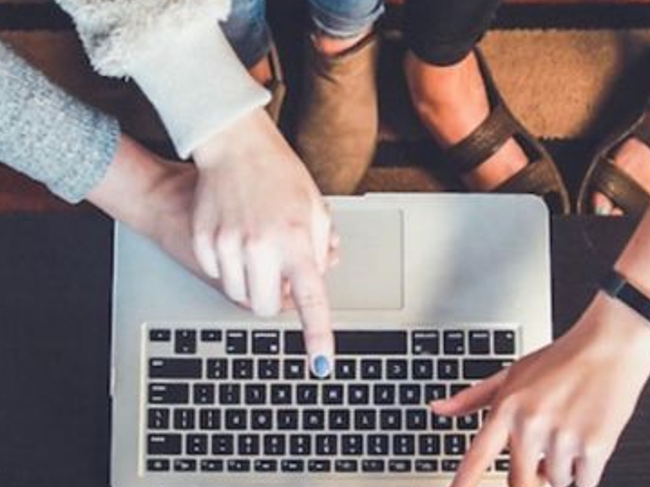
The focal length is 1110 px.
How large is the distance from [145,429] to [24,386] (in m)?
0.09

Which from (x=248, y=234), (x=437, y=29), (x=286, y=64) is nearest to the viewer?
(x=248, y=234)

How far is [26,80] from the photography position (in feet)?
2.33

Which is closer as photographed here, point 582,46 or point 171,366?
point 171,366

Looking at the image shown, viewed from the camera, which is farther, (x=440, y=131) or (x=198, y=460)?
(x=440, y=131)

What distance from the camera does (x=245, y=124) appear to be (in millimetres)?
725

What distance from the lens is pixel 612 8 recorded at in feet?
4.21

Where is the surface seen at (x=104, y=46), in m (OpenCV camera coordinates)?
(-0.14, -0.12, 0.69)

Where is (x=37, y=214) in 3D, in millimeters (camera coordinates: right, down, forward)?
(-197, -20, 762)

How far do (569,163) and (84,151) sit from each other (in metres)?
0.70

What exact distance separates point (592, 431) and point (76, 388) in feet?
1.12

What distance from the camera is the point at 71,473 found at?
2.47ft

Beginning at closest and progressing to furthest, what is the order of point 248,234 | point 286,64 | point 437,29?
point 248,234, point 437,29, point 286,64

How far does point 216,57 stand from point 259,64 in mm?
391

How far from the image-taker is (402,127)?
4.14ft

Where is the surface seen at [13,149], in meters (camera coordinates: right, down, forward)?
(-0.20, -0.06, 0.71)

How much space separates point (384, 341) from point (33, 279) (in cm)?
24

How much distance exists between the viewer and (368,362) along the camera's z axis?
29.6 inches

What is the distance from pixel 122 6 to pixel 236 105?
0.09m

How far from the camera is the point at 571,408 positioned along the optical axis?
686 mm

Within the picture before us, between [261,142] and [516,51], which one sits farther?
[516,51]

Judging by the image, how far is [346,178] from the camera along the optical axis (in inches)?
47.0

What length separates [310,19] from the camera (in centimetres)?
114
